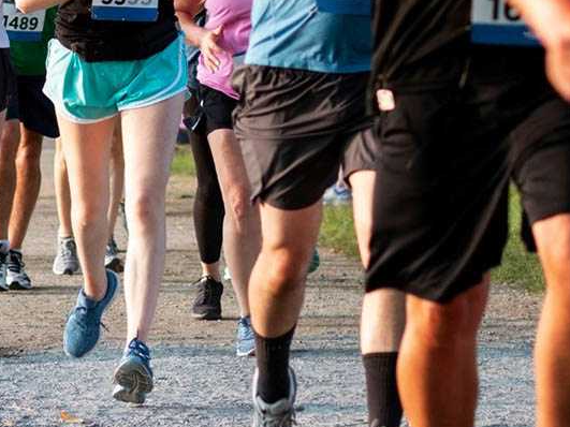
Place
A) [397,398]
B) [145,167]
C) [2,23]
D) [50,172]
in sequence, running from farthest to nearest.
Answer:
[50,172]
[2,23]
[145,167]
[397,398]

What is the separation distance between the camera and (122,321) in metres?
14.3

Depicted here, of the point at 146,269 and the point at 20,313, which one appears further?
the point at 20,313

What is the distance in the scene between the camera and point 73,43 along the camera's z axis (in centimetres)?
1157

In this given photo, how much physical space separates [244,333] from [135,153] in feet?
5.41

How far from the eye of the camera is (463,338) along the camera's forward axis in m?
6.72

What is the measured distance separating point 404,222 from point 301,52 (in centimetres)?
263

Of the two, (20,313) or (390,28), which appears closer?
(390,28)

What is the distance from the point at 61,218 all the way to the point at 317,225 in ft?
27.5

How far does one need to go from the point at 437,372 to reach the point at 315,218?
7.38ft

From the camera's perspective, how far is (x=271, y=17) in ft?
30.3

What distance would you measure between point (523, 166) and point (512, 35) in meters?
0.26

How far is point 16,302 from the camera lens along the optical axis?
15.6 metres

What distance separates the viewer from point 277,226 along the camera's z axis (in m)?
8.85

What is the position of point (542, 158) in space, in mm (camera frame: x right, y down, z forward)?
(508, -109, 6482)

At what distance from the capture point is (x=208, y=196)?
47.5ft

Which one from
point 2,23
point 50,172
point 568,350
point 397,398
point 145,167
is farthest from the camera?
point 50,172

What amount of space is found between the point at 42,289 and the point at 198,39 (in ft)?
15.1

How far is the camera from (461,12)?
6621 millimetres

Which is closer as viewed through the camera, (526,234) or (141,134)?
(526,234)

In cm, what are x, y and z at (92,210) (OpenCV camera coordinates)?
(-68, -1, 1158)

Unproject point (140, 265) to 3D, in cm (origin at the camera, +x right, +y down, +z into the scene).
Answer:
(-49, 17, 1102)

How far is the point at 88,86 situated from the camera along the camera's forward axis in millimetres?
11298
